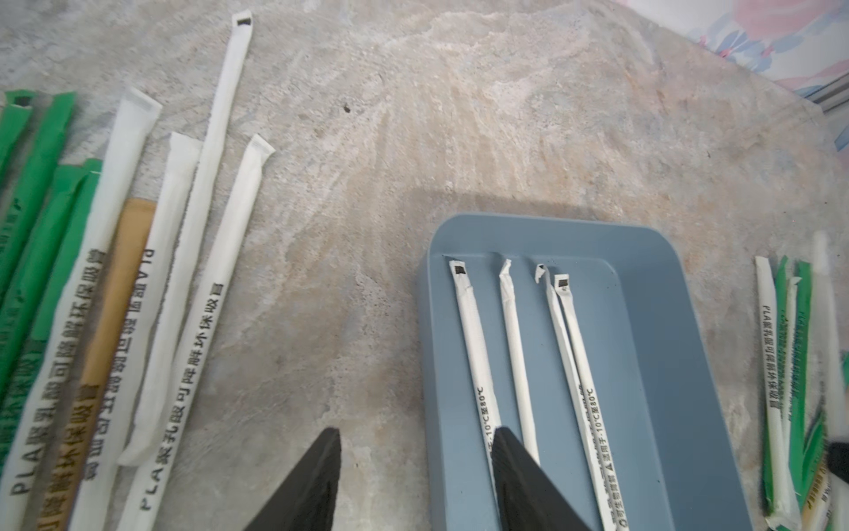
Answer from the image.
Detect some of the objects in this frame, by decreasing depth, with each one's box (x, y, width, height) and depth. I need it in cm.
1. blue-gray plastic tray: [418, 214, 333, 317], 19.5 cm
2. white paper-wrapped straw: [499, 259, 40, 205], 17.8 cm
3. white paper-wrapped straw: [449, 260, 52, 229], 16.5 cm
4. brown paper-wrapped straw: [37, 198, 119, 333], 14.2 cm
5. white paper-wrapped straw: [119, 11, 134, 454], 13.0 cm
6. white paper-wrapped straw: [118, 135, 156, 396], 12.2 cm
7. white paper-wrapped straw: [69, 132, 133, 399], 11.9 cm

